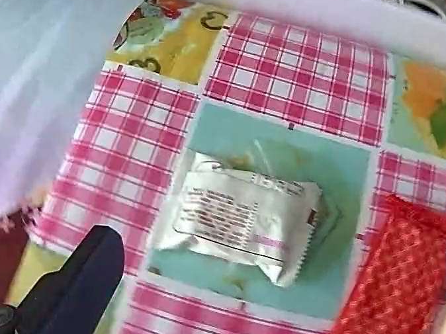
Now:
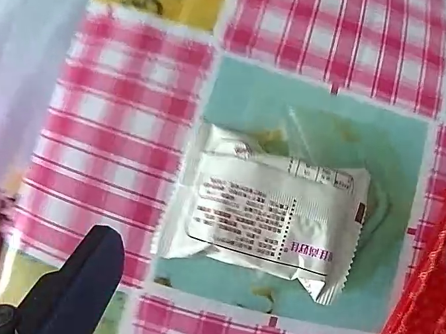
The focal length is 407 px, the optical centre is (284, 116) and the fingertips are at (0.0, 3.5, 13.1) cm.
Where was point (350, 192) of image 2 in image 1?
[301, 199]
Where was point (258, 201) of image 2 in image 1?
[228, 203]
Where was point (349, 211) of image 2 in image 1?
[301, 213]
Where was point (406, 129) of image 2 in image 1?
[351, 155]
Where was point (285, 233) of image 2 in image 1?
[248, 228]
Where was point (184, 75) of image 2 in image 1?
[175, 115]
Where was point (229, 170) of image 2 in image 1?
[207, 181]
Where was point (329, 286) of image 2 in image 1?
[286, 271]
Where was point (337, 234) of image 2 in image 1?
[290, 229]
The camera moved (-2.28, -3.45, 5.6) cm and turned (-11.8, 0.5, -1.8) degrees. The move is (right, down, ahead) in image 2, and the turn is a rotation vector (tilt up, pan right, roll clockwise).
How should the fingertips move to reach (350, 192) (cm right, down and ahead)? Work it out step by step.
Match in image 1: (301, 199)
Lens distortion: small
Corrected for the turn = (301, 199) rotated by (11.8, -0.5, 1.8) degrees = (296, 114)
Shift in y = 114 − 192 = -78 px
Pixels from centre = 114 − 116 = -2 px
Depth = (focal length × move down − pixels from centre × move ahead) / shift = (407 × (-3.45) − (-2) × 5.6) / (-78) = (-1404.15 − (-11.2)) / (-78) = -1392.95 / (-78) = 17.9 cm
Right of the camera = (x − centre x) × depth / focal length = (350 − 284) × 17.9 / 407 = 2.9 cm
Down from the camera = (y − centre y) × depth / focal length = (192 − 116) × 17.9 / 407 = 3.3 cm
Offset = (right, down, depth) − fingertips = (2.9, 3.3, 17.9) − (0.0, 3.5, 13.1) = (2.9, -0.2, 4.8) cm
Between the fingers? no
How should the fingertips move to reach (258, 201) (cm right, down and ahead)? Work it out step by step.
Match in image 1: (228, 203)
Lens distortion: small
Corrected for the turn = (228, 203) rotated by (11.8, -0.5, 1.8) degrees = (224, 116)
Shift in y = 116 − 201 = -85 px
Pixels from centre = 116 − 116 = 0 px
Depth = (focal length × move down − pixels from centre × move ahead) / shift = (407 × (-3.45) − 0 × 5.6) / (-85) = (-1404.15 − 0) / (-85) = -1404.15 / (-85) = 16.5 cm
Right of the camera = (x − centre x) × depth / focal length = (258 − 284) × 16.5 / 407 = -1.1 cm
Down from the camera = (y − centre y) × depth / focal length = (201 − 116) × 16.5 / 407 = 3.4 cm
Offset = (right, down, depth) − fingertips = (-1.1, 3.4, 16.5) − (0.0, 3.5, 13.1) = (-1.1, -0.1, 3.4) cm
Between the fingers? no
